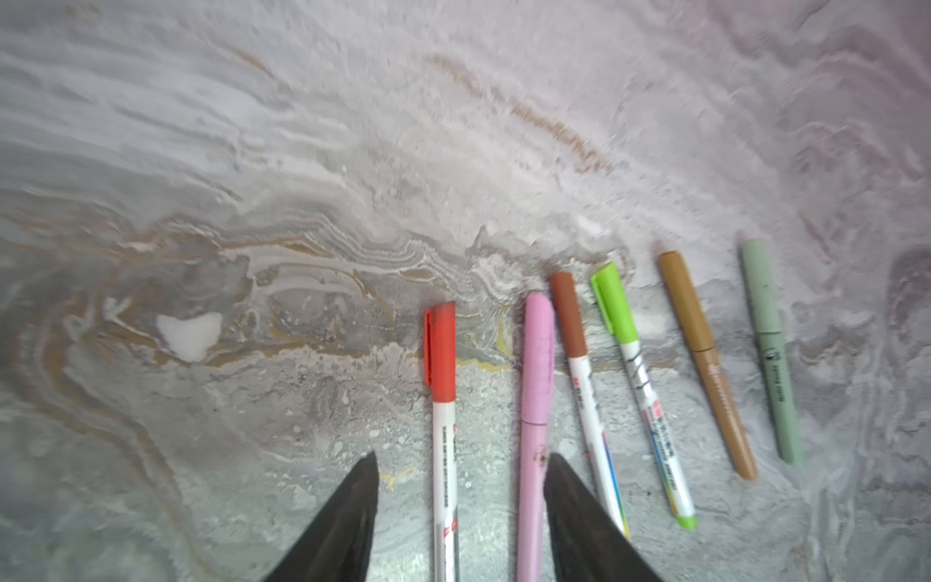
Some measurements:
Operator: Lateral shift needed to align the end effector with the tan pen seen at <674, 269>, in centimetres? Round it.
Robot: Roughly 13 centimetres to the right for the tan pen seen at <674, 269>.
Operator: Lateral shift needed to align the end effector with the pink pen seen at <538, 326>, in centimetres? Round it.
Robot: Roughly 4 centimetres to the right for the pink pen seen at <538, 326>.
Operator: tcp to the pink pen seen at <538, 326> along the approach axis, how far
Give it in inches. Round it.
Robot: 3 inches ahead.
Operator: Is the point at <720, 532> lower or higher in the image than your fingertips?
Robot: In the image, the point at <720, 532> appears lower than the fingertips.
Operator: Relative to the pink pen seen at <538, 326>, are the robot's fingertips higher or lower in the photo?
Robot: In the photo, the robot's fingertips appear lower than the pink pen seen at <538, 326>.
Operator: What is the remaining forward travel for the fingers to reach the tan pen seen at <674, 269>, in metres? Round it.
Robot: 0.11 metres in the pointing direction.
